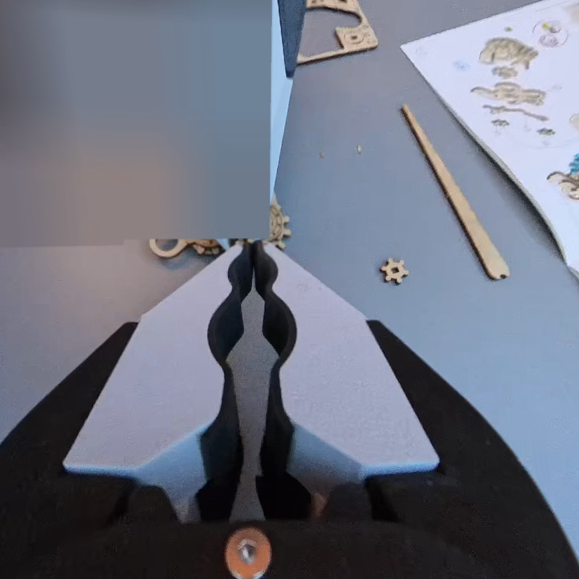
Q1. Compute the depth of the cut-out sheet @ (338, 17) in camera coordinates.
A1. The camera is 24.1 cm from the cut-out sheet @ (338, 17).

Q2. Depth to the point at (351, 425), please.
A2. Approximately 7.3 cm.

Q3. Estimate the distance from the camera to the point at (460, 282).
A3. It's about 18.3 cm away.

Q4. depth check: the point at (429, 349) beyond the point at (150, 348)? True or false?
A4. true

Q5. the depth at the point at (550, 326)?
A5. It's about 17.8 cm away.

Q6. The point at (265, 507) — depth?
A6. 14.6 cm from the camera.

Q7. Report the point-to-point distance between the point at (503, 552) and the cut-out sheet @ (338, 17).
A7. Close to 27.5 cm.

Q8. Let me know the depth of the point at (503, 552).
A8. Estimated at 5.8 cm.

